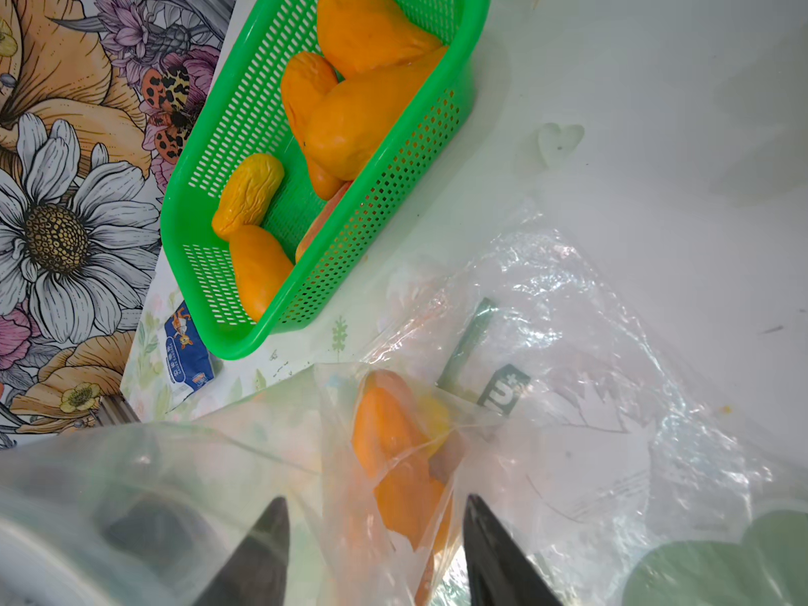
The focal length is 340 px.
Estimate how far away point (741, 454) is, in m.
0.204
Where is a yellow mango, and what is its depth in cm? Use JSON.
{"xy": [255, 180], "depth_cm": 41.4}
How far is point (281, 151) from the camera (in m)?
0.447
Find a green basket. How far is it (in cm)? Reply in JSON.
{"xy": [241, 124], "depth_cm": 41.1}
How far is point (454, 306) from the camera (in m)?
0.310
